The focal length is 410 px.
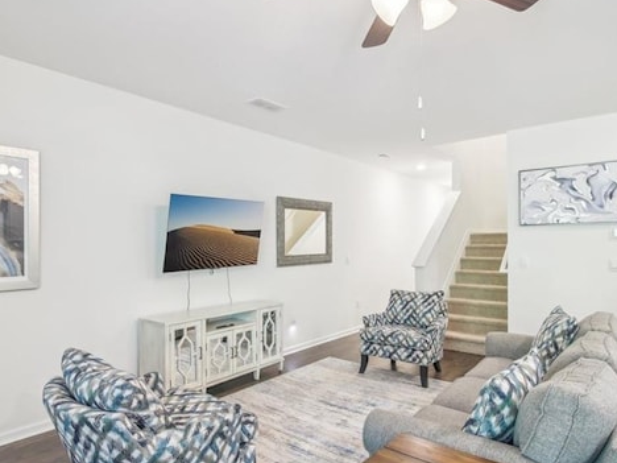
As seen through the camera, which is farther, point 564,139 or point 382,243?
point 382,243

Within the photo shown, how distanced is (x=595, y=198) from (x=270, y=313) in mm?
3299

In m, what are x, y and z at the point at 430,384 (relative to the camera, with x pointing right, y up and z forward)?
(1.12, -1.42, 3.84)

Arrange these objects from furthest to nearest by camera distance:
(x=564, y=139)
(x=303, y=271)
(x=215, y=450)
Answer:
(x=303, y=271) > (x=564, y=139) > (x=215, y=450)

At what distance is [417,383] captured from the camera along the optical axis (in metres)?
3.86

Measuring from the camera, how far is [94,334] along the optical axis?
3062 mm

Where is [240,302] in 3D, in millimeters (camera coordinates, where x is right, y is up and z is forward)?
(-715, -747, 4239)

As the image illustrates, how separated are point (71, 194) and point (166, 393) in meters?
1.65

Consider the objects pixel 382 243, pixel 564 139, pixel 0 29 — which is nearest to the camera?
pixel 0 29

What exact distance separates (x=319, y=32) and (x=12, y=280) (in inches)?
99.3

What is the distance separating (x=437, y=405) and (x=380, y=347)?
61.6 inches

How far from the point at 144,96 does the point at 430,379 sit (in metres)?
3.65

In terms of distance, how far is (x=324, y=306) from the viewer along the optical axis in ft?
18.0

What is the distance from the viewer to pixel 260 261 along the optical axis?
15.0 ft

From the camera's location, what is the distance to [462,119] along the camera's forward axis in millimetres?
4124

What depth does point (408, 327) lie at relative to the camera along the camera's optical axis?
163 inches

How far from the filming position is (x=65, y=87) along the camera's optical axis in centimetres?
294

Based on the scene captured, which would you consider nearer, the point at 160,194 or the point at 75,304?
the point at 75,304

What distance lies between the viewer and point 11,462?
238cm

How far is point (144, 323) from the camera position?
10.9 feet

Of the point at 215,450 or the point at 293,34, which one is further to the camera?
the point at 293,34

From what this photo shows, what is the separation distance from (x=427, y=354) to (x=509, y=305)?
4.36ft

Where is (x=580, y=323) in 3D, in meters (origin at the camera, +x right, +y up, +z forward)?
(1.74, -0.60, 2.74)
